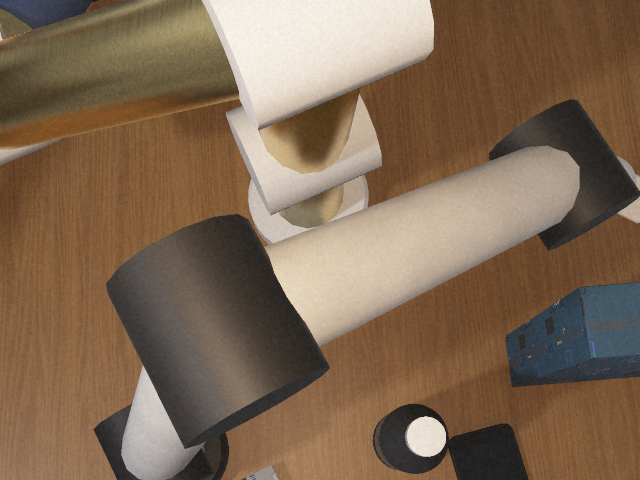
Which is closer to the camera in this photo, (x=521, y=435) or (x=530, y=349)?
(x=530, y=349)

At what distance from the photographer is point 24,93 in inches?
21.35

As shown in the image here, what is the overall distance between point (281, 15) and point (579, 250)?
58.8 centimetres

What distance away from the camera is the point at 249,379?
13.83 inches

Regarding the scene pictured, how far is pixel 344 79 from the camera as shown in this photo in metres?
0.455

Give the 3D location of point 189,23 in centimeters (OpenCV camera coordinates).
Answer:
(-7.4, -12.2, 46.8)

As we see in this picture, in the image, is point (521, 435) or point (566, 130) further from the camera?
point (521, 435)

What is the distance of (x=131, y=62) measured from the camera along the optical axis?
0.495 metres

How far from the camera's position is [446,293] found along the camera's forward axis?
90.0 centimetres

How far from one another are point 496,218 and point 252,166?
0.251m

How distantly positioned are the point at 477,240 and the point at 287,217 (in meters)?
0.400

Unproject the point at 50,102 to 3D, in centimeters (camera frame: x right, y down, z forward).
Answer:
(-17.5, -8.9, 53.8)

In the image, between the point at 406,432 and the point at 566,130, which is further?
the point at 406,432

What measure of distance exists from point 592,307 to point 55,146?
623 millimetres

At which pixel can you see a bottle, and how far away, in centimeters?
[411, 439], 63.8 centimeters

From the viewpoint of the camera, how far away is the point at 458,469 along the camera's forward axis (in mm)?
846

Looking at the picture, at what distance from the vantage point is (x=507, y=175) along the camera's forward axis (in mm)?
527

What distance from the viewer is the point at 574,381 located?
0.862 meters
